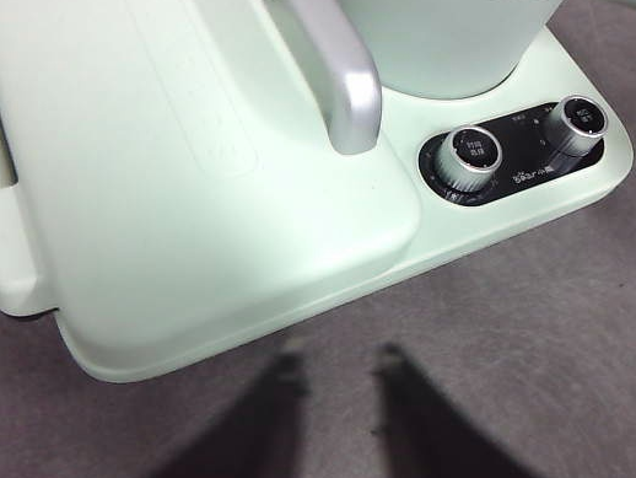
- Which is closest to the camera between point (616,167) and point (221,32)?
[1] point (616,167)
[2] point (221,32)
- 2
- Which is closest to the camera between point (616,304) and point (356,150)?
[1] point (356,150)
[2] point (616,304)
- 1
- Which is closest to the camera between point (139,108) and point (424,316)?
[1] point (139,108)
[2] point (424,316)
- 1
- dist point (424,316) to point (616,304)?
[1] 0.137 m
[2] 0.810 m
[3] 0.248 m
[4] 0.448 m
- 1
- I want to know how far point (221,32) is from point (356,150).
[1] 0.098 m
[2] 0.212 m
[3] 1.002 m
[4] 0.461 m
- 1
